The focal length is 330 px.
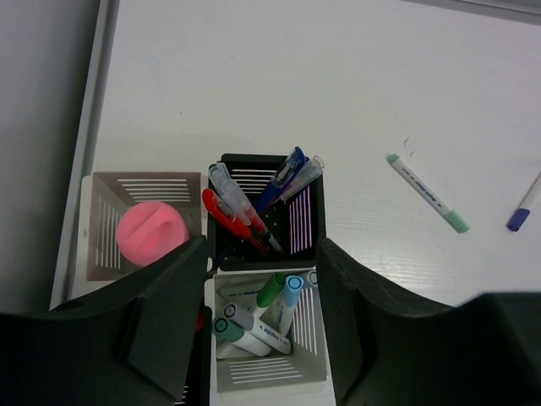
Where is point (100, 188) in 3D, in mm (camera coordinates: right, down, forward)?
(-124, -11, 236)

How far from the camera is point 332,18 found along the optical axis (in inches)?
16.91

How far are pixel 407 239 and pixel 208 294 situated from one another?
0.815 ft

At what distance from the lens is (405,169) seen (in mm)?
386

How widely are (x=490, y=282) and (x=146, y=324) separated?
16.28 inches

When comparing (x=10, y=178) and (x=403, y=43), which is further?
(x=403, y=43)

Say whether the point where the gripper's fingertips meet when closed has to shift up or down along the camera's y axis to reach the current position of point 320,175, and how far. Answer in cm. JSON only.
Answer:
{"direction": "up", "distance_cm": 4.0}

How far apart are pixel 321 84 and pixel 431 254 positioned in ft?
0.778

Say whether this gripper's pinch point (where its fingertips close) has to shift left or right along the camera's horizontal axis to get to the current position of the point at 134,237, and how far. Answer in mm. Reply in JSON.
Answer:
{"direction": "left", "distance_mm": 76}

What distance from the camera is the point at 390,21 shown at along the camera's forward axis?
44.6 centimetres

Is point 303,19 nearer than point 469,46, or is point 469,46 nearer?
point 303,19

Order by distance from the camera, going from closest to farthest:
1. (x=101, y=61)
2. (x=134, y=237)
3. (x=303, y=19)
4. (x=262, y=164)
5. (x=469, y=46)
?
(x=134, y=237)
(x=262, y=164)
(x=101, y=61)
(x=303, y=19)
(x=469, y=46)

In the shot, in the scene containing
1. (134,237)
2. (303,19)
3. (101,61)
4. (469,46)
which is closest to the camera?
(134,237)

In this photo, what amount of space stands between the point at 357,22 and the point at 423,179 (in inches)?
8.89

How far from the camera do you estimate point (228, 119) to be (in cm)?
36.7

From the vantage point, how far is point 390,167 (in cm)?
39.1

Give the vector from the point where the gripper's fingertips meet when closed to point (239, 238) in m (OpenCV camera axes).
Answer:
(-0.020, 0.009, 0.114)

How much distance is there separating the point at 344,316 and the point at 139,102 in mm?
338

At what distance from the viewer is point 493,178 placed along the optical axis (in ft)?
1.360

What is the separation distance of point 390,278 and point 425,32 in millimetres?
342

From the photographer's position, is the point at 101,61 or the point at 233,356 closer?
the point at 233,356

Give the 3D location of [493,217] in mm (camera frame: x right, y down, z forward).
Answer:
(268, 18, 400)

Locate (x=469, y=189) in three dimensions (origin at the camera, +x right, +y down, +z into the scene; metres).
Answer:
(0.241, -0.017, 0.404)

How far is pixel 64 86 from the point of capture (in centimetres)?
43.7

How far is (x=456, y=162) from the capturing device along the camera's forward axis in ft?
1.345

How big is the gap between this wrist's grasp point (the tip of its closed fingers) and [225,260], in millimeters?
101

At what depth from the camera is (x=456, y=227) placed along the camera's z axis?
0.384 m
